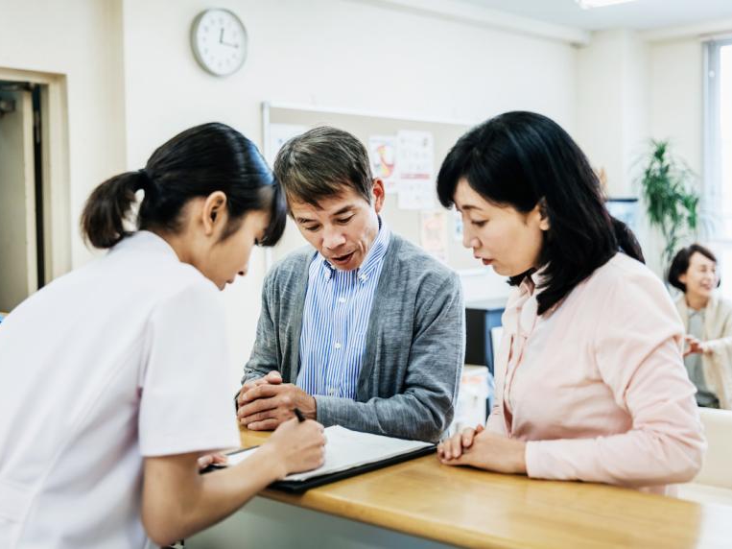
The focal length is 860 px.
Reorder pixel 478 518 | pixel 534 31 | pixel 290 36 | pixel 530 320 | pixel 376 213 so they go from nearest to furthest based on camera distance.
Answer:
pixel 478 518 < pixel 530 320 < pixel 376 213 < pixel 290 36 < pixel 534 31

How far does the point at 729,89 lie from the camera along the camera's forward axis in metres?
6.60

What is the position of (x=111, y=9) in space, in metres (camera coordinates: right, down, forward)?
(-1.22, -1.27, 4.11)

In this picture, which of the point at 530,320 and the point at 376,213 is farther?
the point at 376,213

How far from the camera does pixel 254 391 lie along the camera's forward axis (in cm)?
186

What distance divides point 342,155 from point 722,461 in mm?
1871

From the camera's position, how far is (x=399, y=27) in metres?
5.43

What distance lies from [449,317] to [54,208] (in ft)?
9.06

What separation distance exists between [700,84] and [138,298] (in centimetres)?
647

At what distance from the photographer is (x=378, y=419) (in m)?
1.86

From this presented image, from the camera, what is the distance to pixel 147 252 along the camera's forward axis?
1.25 meters

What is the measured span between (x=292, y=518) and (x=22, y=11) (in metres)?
3.05

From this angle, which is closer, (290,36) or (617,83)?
(290,36)

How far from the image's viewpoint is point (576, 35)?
262 inches

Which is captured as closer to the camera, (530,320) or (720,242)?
(530,320)

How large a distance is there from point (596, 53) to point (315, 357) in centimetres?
550

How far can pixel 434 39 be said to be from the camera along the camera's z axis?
5679 mm

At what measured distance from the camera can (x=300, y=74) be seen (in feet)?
15.9

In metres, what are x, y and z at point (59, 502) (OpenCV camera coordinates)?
(-0.41, 0.30, 1.13)

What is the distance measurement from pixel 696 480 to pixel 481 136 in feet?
6.39

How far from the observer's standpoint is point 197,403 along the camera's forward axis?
1153mm

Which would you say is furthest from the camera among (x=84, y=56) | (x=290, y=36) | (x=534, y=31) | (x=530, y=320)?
(x=534, y=31)

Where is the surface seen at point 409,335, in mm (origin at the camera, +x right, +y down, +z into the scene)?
(99, 139, 1967)
